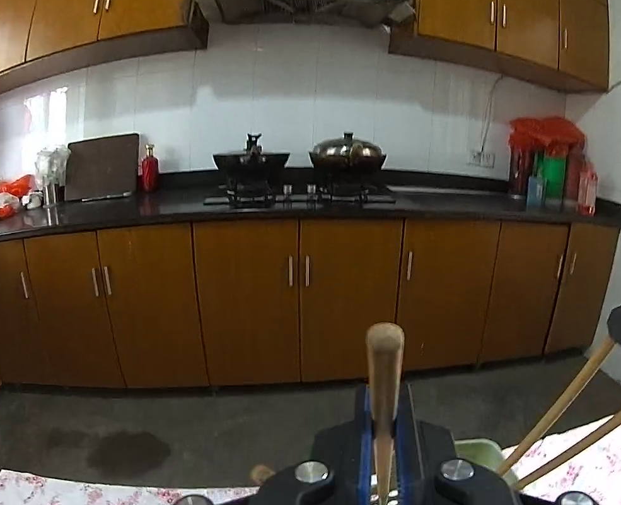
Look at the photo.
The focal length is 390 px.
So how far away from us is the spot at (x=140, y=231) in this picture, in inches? 50.6
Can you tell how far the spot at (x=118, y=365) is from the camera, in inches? 55.3
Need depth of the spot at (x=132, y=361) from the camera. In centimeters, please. 140.5
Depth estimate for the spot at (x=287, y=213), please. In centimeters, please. 132.2
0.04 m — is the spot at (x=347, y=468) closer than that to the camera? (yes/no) no
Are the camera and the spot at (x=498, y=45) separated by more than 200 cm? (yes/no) no
